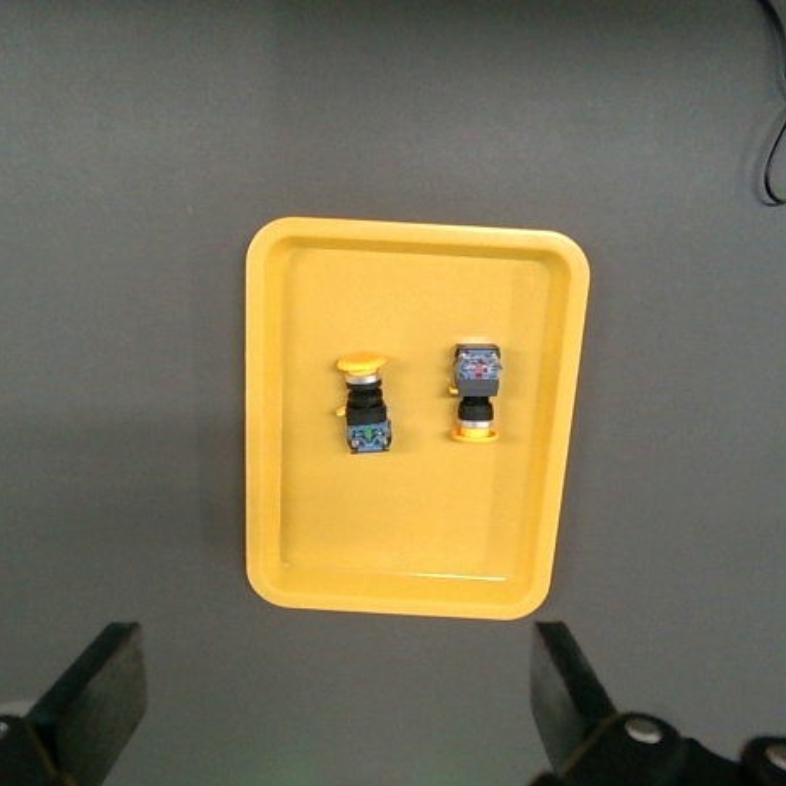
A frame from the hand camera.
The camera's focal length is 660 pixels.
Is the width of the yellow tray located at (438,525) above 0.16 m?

Yes

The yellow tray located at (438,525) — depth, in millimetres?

589 mm.

